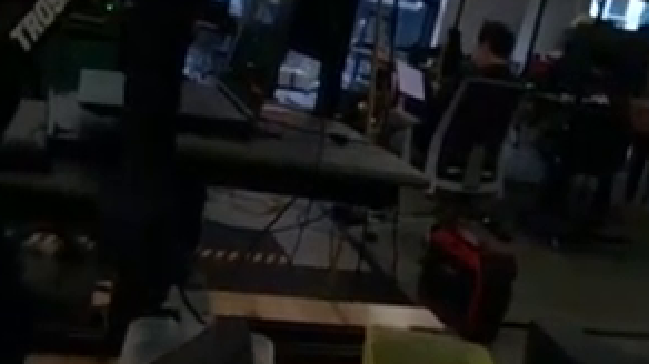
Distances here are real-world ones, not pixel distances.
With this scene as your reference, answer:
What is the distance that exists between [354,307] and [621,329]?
9.267 ft

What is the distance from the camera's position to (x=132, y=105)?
2.035 feet

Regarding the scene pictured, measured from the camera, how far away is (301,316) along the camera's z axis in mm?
856

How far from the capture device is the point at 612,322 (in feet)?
11.21

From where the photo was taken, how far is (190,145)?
1007 millimetres

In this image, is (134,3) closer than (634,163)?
Yes

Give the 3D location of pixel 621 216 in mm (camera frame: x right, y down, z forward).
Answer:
(1920, 226, 4656)

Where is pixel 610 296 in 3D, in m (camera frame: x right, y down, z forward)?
(1.505, 0.605, 3.767)

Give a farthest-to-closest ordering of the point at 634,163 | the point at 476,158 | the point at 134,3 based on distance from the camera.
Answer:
the point at 634,163 > the point at 476,158 > the point at 134,3

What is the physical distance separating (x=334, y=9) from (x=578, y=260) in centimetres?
363.6

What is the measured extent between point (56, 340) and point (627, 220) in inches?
179.82

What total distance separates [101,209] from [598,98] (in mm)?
4321

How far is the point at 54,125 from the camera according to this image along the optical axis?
113.2cm

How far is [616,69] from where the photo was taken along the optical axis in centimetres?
466.1

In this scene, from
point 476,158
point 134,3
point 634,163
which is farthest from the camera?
point 634,163

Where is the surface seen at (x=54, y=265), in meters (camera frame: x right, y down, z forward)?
(-0.209, 0.065, 0.554)

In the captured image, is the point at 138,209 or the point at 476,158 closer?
the point at 138,209

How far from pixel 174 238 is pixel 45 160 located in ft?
1.42

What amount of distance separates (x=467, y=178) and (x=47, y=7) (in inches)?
132.47

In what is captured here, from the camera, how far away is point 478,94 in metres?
3.55

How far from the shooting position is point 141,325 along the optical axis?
25.00 inches

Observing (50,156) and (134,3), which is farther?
(50,156)

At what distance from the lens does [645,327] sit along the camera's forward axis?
344.5cm
